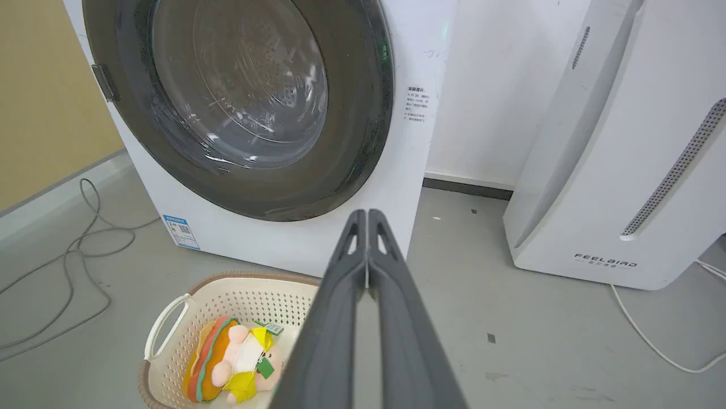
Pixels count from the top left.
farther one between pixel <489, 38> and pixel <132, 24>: Pixel <489, 38>.
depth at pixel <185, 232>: 70 centimetres.
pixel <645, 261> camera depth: 63 centimetres.
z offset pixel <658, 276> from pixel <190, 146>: 14 centimetres.
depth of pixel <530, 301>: 68 centimetres.
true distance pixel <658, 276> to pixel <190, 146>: 109 centimetres.
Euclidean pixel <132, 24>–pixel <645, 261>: 112 centimetres.
